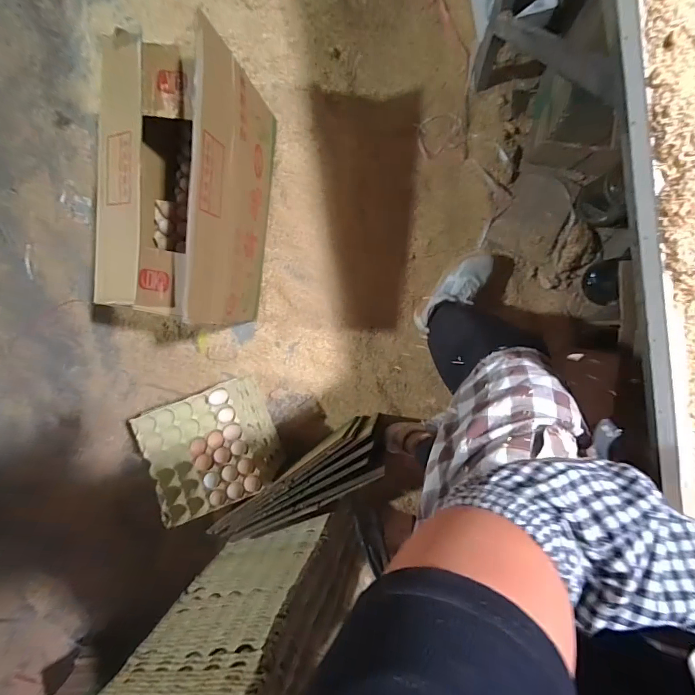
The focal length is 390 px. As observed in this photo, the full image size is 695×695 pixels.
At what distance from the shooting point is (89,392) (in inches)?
53.46

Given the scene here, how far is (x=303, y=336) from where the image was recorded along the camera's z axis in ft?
4.098

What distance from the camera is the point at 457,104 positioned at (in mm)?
1141

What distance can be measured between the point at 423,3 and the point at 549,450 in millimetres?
1359

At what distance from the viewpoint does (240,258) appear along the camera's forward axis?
1014 mm

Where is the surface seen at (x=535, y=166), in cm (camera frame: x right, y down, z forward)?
(54.8, -53.0, 111.9)

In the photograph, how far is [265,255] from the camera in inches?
48.74

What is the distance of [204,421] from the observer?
1.048 m

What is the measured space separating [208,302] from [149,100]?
515 millimetres

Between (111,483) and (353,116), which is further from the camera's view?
(111,483)

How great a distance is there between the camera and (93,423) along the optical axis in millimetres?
1365

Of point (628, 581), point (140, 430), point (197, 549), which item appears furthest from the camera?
point (197, 549)

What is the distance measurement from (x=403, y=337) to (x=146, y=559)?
4.273 ft

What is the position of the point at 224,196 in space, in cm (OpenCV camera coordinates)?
(-28.0, -34.5, 89.3)

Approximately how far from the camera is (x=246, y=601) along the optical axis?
809mm

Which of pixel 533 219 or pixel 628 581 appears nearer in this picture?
pixel 628 581

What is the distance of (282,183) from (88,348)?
862 millimetres

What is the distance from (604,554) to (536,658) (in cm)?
8.9

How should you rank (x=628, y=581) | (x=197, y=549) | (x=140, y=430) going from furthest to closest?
(x=197, y=549)
(x=140, y=430)
(x=628, y=581)

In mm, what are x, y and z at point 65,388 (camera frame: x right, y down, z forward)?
(-950, 136, 1348)

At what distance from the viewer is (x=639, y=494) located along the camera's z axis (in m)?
0.227

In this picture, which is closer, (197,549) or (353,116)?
(353,116)

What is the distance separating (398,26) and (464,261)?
758 mm
